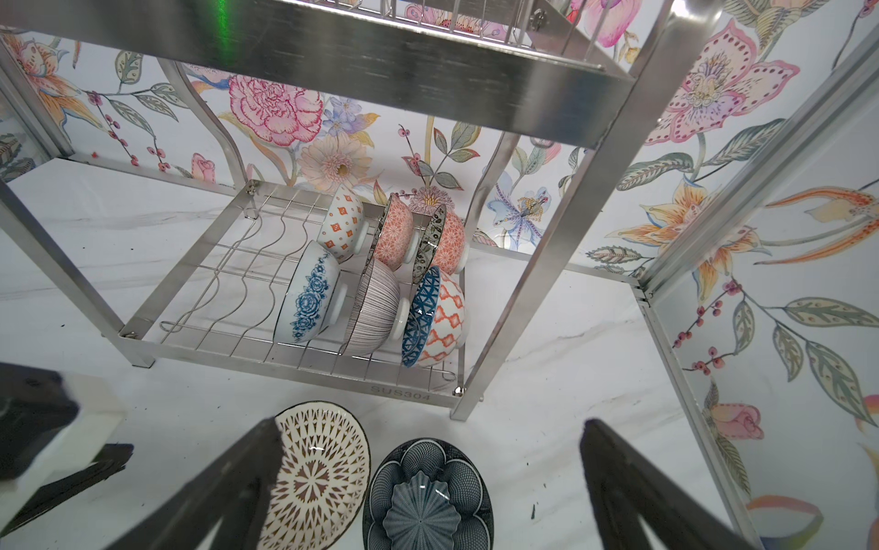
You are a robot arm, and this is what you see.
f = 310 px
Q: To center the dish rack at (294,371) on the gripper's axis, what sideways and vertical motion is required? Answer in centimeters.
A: left: 13.8, down: 15.7
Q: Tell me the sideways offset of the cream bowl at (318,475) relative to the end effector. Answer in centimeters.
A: left: 10.7
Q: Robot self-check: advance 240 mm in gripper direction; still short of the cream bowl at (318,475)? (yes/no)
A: no
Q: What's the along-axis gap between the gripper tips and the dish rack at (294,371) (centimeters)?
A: 18.0
